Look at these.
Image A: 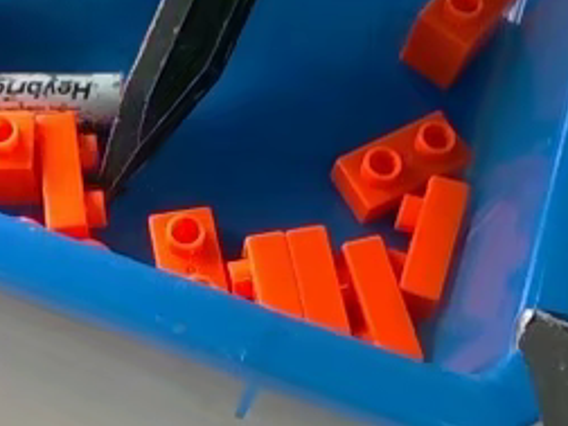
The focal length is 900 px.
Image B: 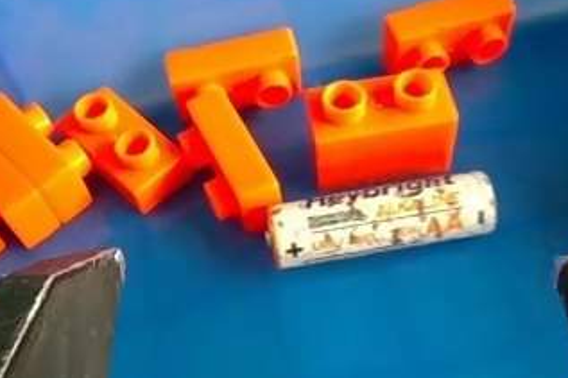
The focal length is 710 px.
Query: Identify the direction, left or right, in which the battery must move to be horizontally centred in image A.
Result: Right
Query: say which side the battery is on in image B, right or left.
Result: Right
